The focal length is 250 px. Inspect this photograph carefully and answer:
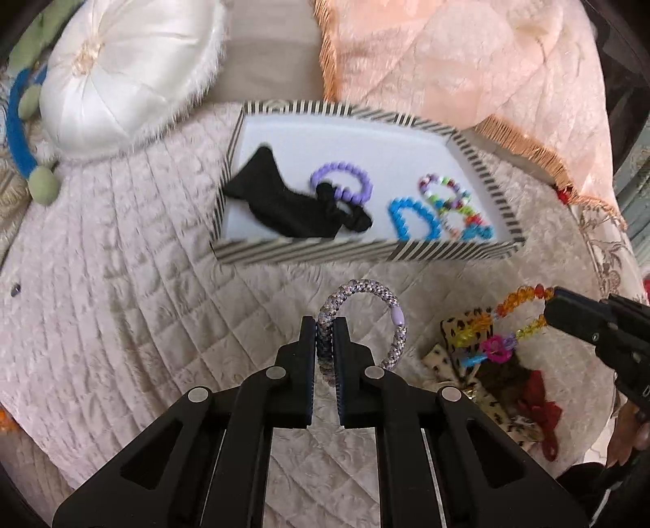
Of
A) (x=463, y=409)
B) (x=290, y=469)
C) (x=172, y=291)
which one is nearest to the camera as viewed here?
(x=463, y=409)

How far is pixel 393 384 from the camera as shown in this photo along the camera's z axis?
0.074 meters

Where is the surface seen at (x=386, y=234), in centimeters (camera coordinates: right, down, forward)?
(6.1, -3.0, 23.2)

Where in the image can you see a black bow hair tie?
[293, 203]

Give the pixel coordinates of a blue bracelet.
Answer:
[409,217]

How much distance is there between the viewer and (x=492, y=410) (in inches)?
5.14

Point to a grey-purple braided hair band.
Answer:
(390, 321)

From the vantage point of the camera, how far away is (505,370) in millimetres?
151

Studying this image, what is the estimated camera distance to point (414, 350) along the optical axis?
184mm

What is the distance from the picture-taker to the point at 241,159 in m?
0.258

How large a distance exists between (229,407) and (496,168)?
51.3 centimetres

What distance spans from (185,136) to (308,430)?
1.231 ft

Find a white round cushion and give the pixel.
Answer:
(129, 68)

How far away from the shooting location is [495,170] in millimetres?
354

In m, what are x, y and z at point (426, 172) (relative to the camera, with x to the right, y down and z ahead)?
(0.139, -0.125, 0.295)

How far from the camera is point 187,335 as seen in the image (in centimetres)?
16.6

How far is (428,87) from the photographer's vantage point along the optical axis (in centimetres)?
30.4

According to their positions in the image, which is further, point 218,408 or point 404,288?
point 404,288

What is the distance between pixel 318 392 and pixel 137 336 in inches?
5.82

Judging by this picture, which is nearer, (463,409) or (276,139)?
(463,409)

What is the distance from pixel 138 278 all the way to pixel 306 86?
1.291 feet

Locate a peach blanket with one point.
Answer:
[467, 73]

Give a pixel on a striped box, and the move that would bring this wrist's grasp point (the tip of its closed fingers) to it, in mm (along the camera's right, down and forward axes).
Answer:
[308,250], offset (-10, -47, 61)
